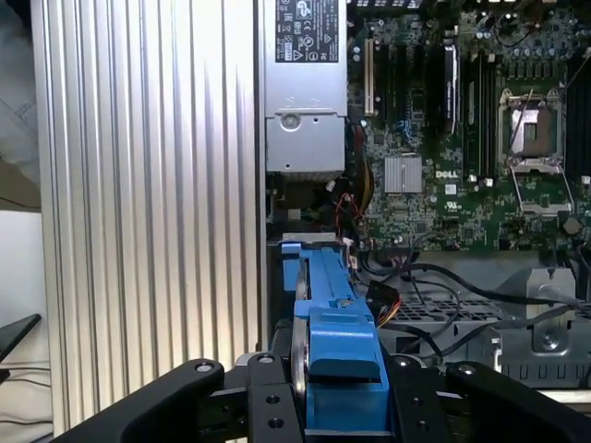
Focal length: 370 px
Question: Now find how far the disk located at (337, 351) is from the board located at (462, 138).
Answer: 16.2 in

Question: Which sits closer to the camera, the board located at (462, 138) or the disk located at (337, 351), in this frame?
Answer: the disk

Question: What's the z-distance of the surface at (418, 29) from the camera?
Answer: 17.2 in

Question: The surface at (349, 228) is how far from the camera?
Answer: 15.4 in

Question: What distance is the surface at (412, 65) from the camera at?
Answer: 17.2 in

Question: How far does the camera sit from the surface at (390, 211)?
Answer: 17.5 in

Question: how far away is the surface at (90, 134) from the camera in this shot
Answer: 18.5 in

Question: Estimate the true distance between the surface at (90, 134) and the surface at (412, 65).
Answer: 16.3 in

